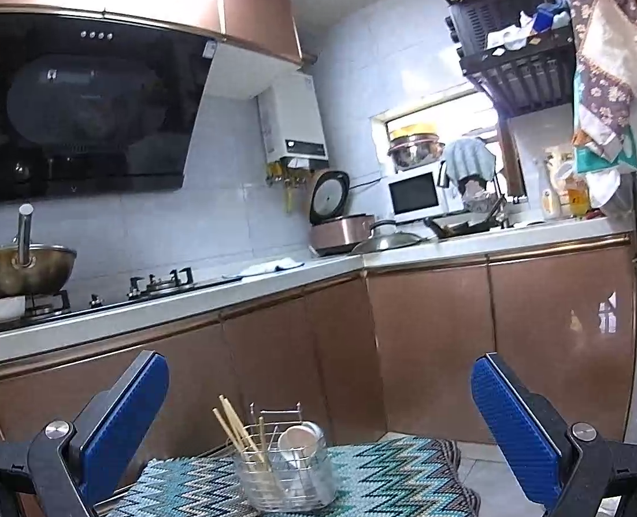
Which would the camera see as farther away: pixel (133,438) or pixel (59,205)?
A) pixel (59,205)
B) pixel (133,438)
A) pixel (59,205)

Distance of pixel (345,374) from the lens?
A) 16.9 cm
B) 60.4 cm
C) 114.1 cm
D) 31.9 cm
C) 114.1 cm

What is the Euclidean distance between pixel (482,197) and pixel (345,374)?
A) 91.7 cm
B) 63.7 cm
A) 91.7 cm

